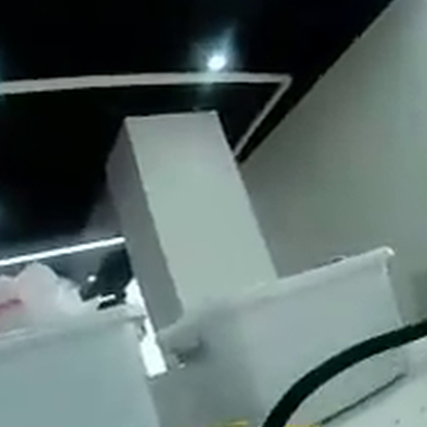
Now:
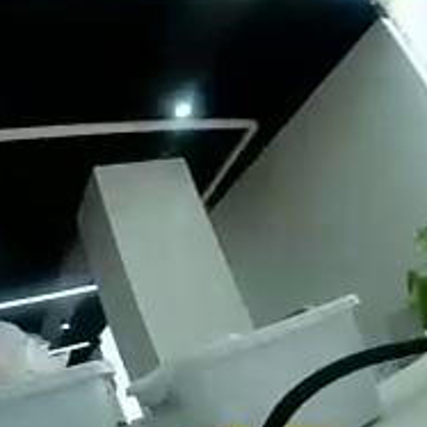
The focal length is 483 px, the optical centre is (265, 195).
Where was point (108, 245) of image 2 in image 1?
[137, 197]
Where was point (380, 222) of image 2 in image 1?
[410, 181]
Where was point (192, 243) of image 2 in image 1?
[222, 195]
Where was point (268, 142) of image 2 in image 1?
[300, 98]
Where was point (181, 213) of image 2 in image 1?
[212, 166]
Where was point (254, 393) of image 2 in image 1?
[282, 341]
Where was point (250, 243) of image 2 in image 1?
[280, 198]
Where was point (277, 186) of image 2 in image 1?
[308, 141]
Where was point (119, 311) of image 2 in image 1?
[146, 264]
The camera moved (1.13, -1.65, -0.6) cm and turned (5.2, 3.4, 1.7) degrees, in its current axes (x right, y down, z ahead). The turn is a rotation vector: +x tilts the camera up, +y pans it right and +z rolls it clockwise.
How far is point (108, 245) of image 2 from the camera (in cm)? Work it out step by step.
In image 1: (137, 197)
Lens distortion: too large to triangulate
Depth by eye ≈ 307.6 cm
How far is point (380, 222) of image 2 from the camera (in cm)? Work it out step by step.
In image 1: (410, 181)
Lens distortion: too large to triangulate
Depth by eye ≈ 321.7 cm
